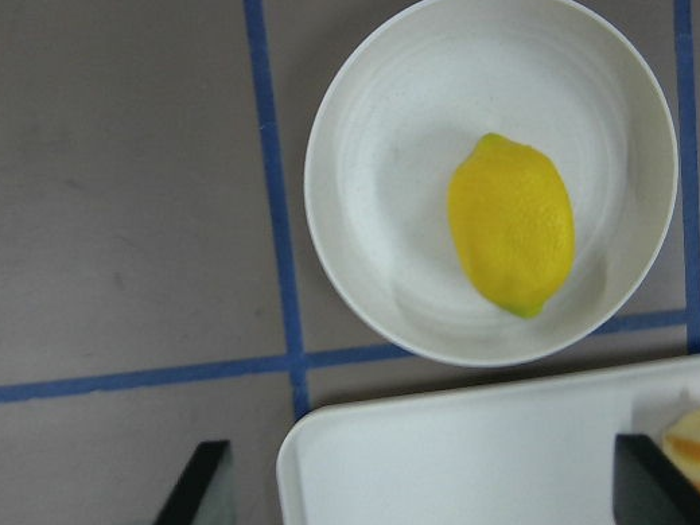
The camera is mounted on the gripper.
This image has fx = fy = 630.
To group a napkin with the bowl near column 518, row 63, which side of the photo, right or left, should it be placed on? Right.
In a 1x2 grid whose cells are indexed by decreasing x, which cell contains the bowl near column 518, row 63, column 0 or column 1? Column 0.
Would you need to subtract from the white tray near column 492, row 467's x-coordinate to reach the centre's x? Yes.
